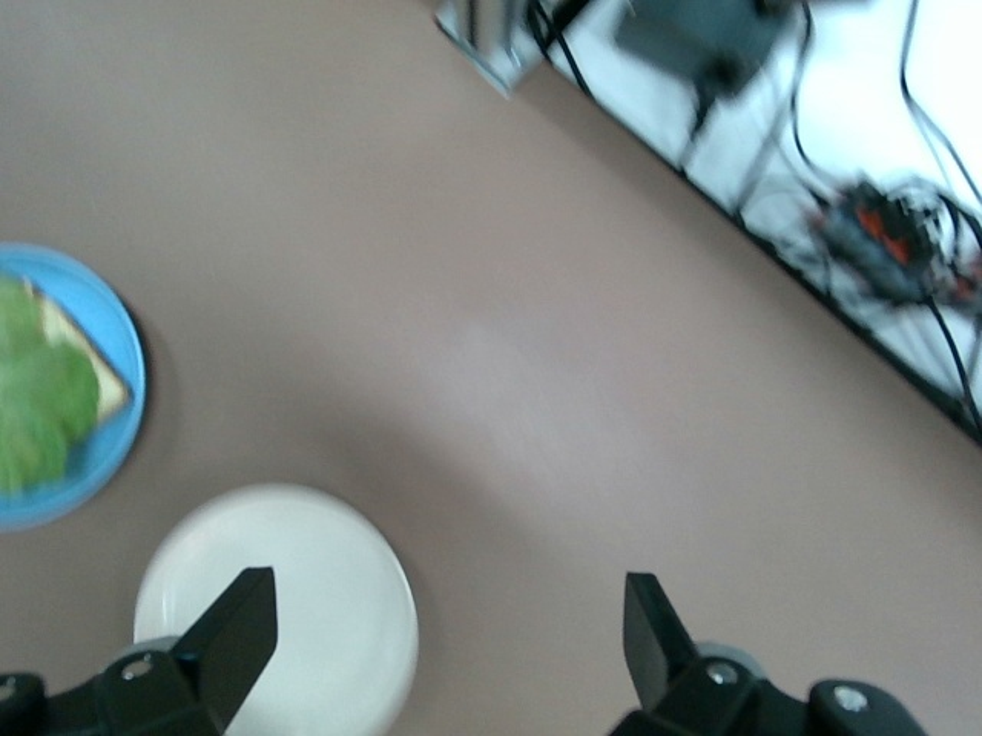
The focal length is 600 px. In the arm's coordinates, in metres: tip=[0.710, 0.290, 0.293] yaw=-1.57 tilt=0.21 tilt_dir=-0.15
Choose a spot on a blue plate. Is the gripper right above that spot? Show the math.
Blue plate: pixel (83, 295)
Where the gripper would land: (465, 483)
Offset right in the image ~ -0.285 m
Offset up in the image ~ 0.144 m
Image right, in the arm's axes = (cos(yaw), sin(yaw)) = (cos(-1.57), sin(-1.57)) = (0.001, -1.000)
Image up, in the arm's axes = (-sin(yaw), cos(yaw)) = (1.000, 0.001)
Move = offset right * image right + offset up * image up = -0.285 * (0.001, -1.000) + 0.144 * (1.000, 0.001) = (0.144, 0.285) m
Goal = tip + move = (0.710, 0.290) + (0.144, 0.285) = (0.854, 0.575) m
Distance to move = sqrt(0.144**2 + 0.285**2) = 0.319 m
Lined up (within 0.02 m)? 0.319 >= 0.02, so no
